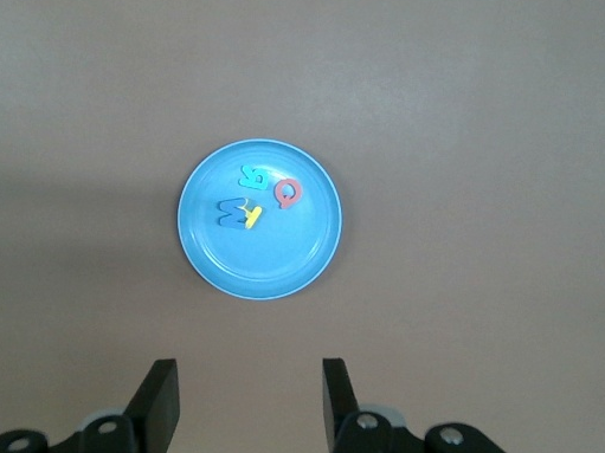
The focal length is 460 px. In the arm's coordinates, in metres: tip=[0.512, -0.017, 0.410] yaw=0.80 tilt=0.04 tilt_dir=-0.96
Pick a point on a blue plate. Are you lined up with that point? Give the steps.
Blue plate: pixel (259, 215)
Spot straight below the gripper: (269, 209)
Error right in the picture ≈ -0.012 m
Error up in the picture ≈ -0.008 m
Picture right, in the arm's axes = (cos(yaw), sin(yaw)) = (cos(0.80), sin(0.80)) = (0.697, 0.717)
Picture up, in the arm's axes = (-sin(yaw), cos(yaw)) = (-0.717, 0.697)
Move = error right * picture right + error up * picture up = -0.012 * (0.697, 0.717) + (-0.008) * (-0.717, 0.697) = (-0.003, -0.014) m
Target = tip + move = (0.512, -0.017) + (-0.003, -0.014) = (0.509, -0.031) m
Length of the move = sqrt((-0.003)^2 + (-0.014)^2) = 0.014 m
Lined up (within 0.02 m)? 0.014 < 0.02, so yes
